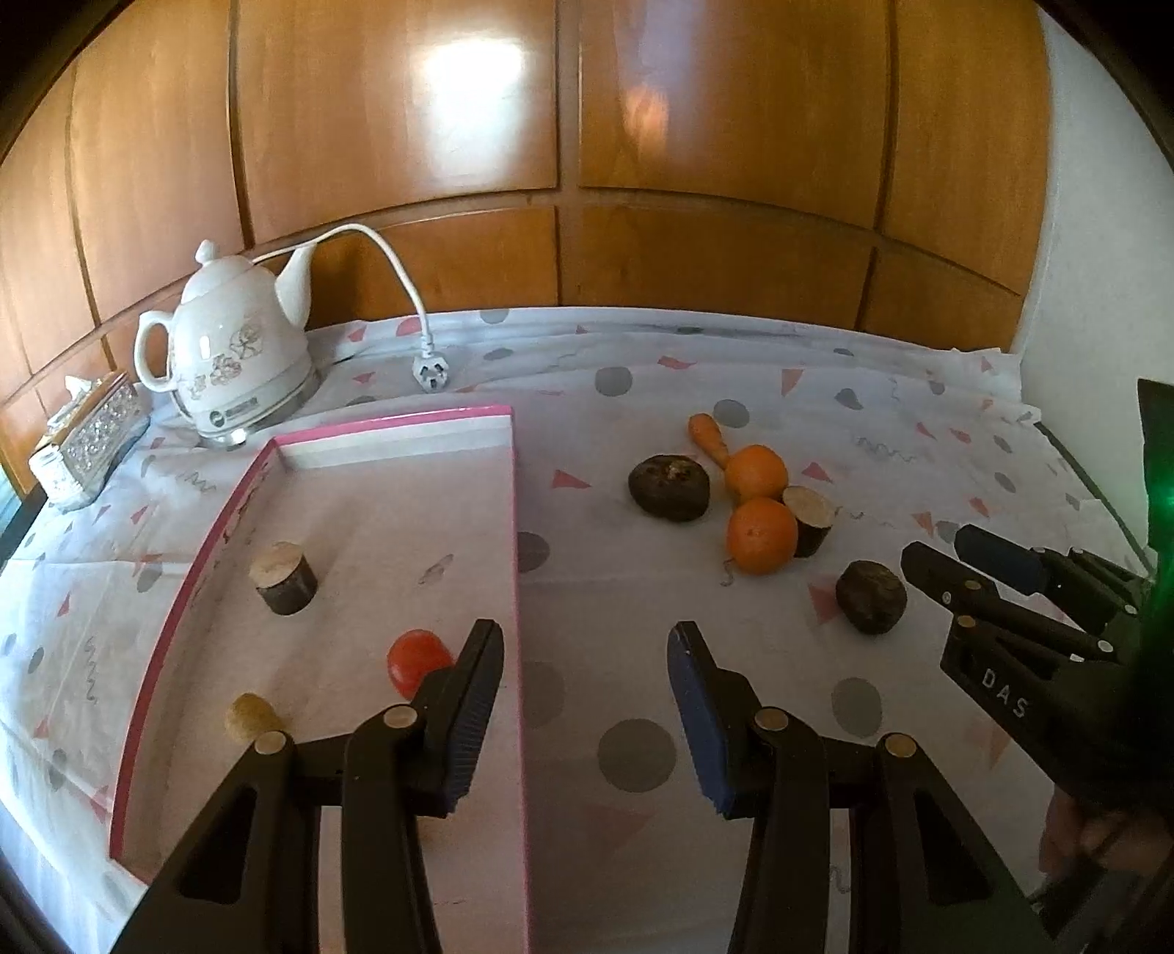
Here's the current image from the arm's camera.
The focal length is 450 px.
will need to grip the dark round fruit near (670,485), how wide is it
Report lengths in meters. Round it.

0.05

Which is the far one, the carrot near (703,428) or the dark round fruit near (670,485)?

carrot

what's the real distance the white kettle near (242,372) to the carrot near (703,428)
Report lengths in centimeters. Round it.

39

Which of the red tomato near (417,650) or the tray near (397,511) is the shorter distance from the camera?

red tomato

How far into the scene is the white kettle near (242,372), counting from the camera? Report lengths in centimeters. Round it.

30

